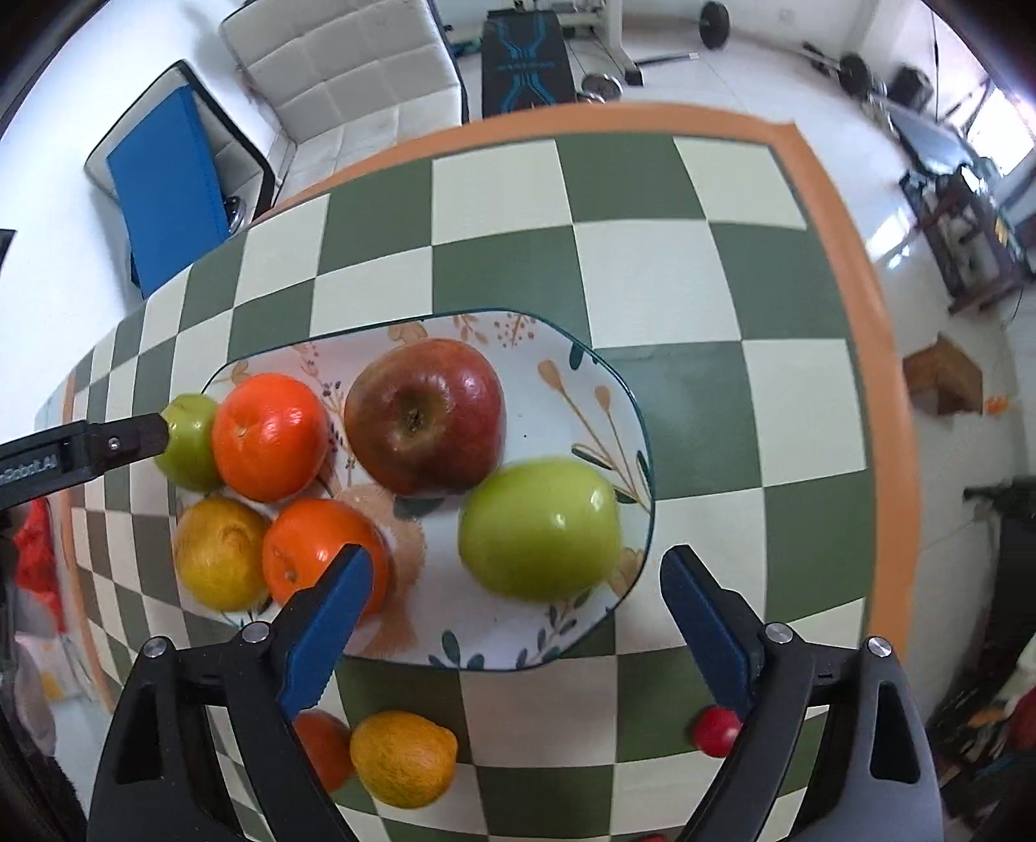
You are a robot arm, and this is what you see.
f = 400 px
How wide is the green apple located at (x=541, y=533), so I know how far to open the claw? No need to be exact. Answer in a sentence.
Answer: Side to side, the width of the green apple located at (x=541, y=533) is about 0.06 meters.
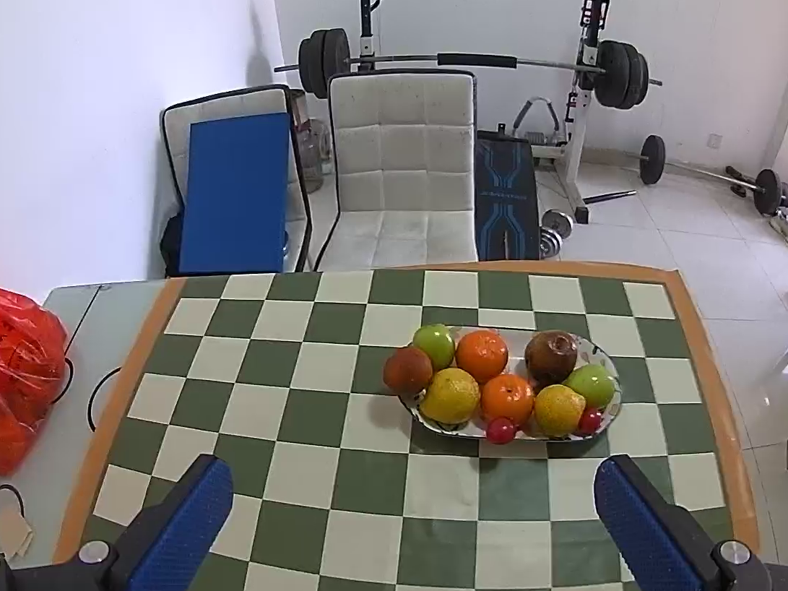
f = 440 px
How wide is the yellow fruit located at (x=450, y=399), so I know how far to open the claw? No need to be exact. Answer in a sentence.
Answer: Side to side, the width of the yellow fruit located at (x=450, y=399) is about 0.06 meters.
